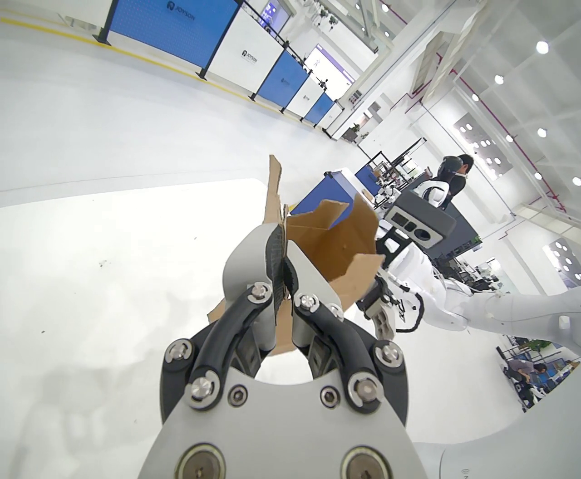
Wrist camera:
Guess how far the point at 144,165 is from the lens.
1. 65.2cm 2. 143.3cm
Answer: 2.
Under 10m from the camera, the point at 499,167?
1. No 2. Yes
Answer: 2.
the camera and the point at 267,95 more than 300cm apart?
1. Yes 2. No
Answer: 1.
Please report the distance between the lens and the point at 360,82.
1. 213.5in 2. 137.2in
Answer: 1.
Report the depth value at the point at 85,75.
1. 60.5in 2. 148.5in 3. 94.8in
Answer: 1.
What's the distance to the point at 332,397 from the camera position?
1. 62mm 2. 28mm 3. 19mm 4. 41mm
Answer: 1.
